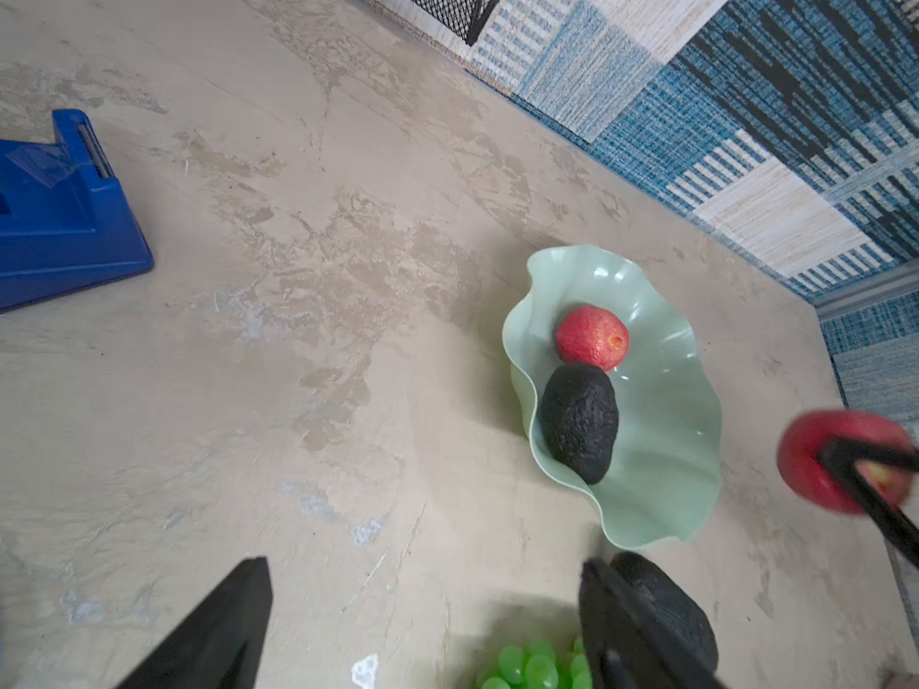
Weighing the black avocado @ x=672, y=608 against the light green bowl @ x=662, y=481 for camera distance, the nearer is the black avocado.
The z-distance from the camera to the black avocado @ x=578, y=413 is 11.7 inches.
